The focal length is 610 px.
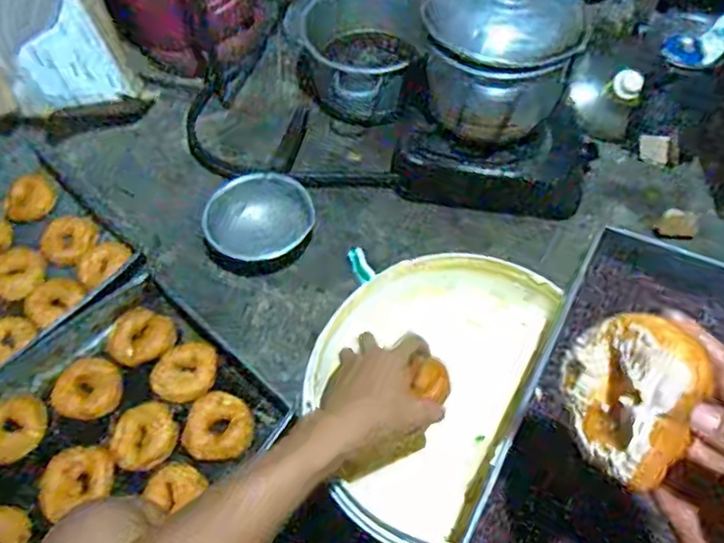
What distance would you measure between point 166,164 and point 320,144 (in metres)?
0.33

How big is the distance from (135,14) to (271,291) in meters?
0.64

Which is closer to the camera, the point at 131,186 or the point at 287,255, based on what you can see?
the point at 287,255

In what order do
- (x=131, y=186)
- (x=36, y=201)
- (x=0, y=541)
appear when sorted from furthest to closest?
(x=131, y=186)
(x=36, y=201)
(x=0, y=541)

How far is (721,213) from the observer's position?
3.665 feet

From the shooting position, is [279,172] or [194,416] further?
[279,172]

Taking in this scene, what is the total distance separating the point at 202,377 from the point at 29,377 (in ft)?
0.81

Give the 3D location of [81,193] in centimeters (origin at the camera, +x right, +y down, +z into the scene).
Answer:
(-53.0, -14.8, 114.3)

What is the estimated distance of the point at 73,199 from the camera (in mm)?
1116

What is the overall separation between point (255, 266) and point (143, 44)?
21.69 inches

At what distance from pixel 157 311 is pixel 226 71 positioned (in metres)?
0.62

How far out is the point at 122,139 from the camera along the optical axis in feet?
4.16

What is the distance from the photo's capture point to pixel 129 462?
833 mm

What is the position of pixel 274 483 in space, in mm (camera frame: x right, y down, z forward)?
(-63, 152, 434)

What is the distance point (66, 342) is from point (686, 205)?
1.10 meters

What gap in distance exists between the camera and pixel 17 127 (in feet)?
3.98

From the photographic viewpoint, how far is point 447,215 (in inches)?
43.58

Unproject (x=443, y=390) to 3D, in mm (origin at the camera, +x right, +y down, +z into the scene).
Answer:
(79, 116, 590)

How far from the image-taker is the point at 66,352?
0.90m

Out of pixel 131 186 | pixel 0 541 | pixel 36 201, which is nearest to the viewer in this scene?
pixel 0 541

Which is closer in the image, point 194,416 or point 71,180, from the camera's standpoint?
point 194,416

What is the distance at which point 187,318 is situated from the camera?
983mm

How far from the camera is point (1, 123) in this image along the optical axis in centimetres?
118.8
